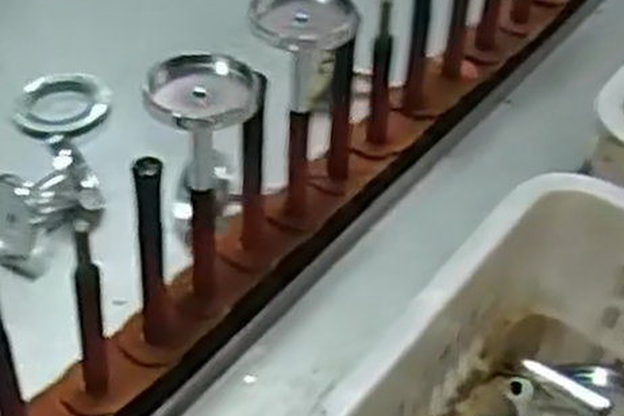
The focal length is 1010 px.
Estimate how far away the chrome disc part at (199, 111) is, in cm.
59.6
